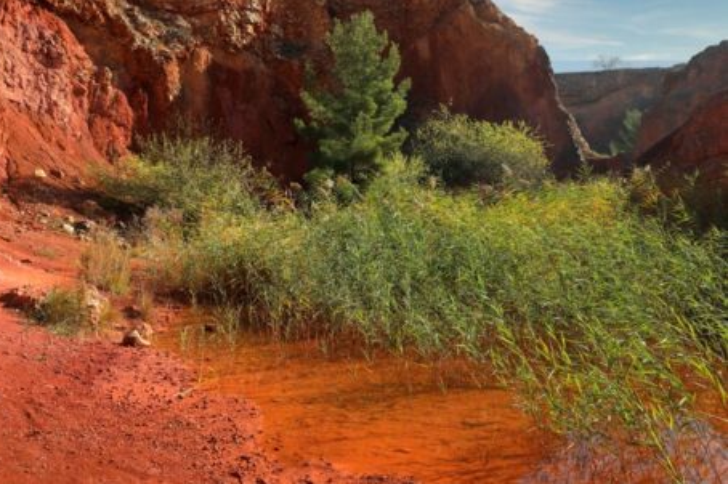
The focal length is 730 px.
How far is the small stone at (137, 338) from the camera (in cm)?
662.9
